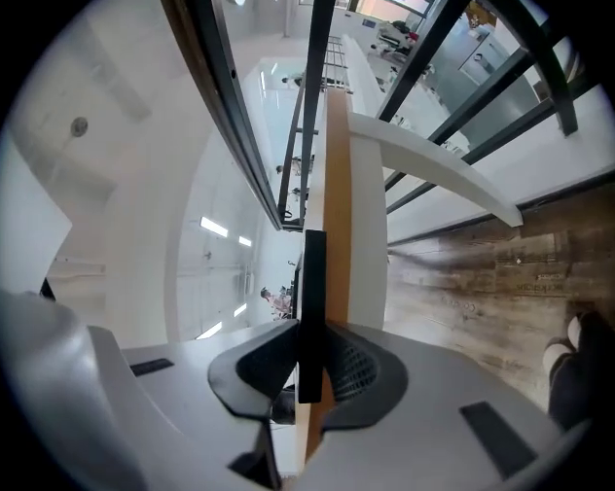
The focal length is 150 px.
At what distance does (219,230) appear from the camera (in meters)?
3.59

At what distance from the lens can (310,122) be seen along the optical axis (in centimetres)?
33.7

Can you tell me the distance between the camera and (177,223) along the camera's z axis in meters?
1.45

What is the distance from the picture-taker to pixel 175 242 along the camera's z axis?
143.4 cm

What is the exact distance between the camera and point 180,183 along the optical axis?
56.24 inches

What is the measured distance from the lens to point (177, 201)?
1413 millimetres

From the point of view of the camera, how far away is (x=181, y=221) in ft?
4.94
